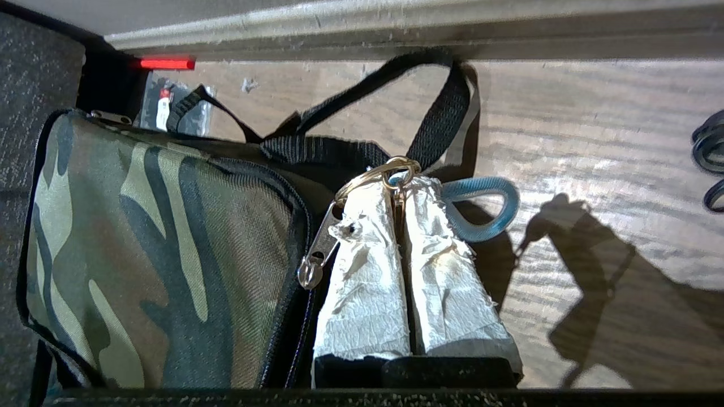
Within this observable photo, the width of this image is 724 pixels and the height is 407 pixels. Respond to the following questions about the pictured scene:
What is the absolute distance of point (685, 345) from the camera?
195mm

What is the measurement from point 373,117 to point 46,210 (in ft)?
0.911

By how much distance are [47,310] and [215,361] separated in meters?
0.224

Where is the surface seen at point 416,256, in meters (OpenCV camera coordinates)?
(0.013, 0.013, 0.093)

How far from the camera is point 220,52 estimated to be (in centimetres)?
45.3

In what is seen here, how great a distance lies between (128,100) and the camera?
67.3 centimetres

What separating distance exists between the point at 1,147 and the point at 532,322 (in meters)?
0.699

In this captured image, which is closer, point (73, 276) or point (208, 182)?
point (208, 182)

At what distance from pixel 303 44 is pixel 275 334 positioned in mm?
284

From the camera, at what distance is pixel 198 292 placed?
180 mm

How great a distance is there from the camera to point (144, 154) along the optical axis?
203 mm

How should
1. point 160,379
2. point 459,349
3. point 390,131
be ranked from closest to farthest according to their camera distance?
1. point 459,349
2. point 160,379
3. point 390,131

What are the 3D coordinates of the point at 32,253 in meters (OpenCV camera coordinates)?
(-0.281, 0.041, 0.305)

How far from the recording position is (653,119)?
0.207m

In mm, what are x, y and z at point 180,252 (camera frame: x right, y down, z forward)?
(-95, 25, 188)

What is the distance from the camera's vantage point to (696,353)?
0.192 m

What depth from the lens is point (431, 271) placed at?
0.296ft

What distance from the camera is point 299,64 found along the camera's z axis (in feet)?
1.299

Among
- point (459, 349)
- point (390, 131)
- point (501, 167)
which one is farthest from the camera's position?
point (390, 131)

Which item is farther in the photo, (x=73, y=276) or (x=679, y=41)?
(x=73, y=276)

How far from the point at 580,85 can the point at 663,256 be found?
0.370ft

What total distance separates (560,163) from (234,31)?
32.8 cm

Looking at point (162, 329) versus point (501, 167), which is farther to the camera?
point (501, 167)
